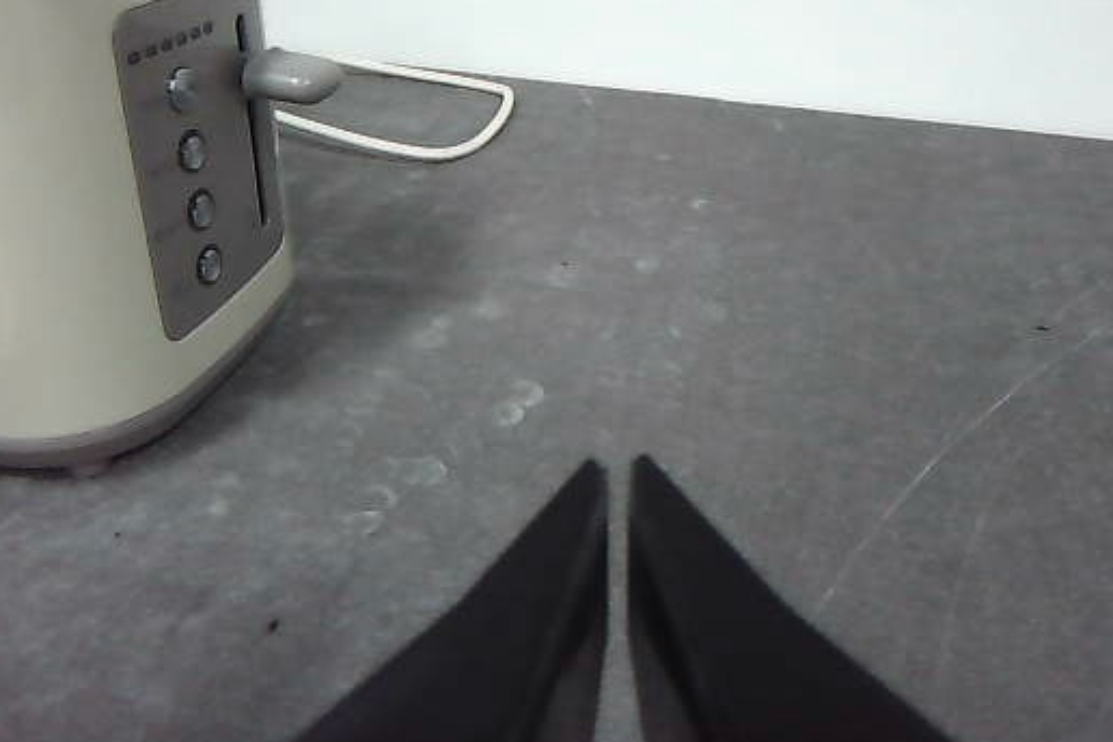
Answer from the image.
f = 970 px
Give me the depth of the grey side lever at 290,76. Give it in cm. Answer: about 33.9 centimeters
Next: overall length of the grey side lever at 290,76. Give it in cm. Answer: about 3.2 centimeters
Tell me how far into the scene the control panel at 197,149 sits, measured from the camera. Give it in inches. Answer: about 12.7 inches
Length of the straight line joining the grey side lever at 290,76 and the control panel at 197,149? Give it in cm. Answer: about 4.0 centimeters
